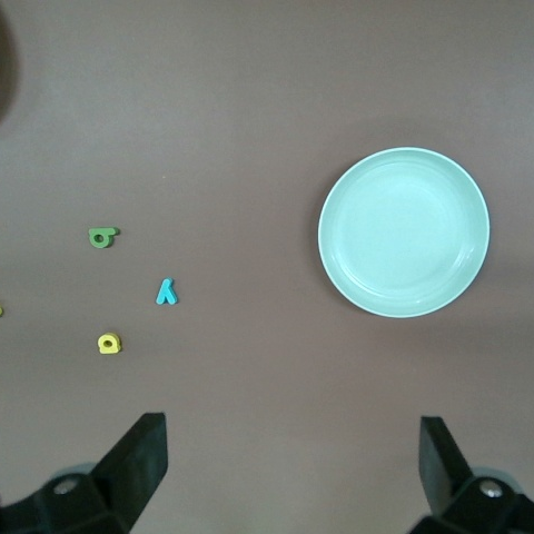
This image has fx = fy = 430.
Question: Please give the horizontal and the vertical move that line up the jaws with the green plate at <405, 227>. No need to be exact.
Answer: Right by 11 centimetres; up by 7 centimetres.

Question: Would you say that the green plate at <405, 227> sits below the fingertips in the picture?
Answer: No.

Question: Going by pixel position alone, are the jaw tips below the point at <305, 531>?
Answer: No.

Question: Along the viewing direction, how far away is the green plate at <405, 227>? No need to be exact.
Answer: 52 centimetres.

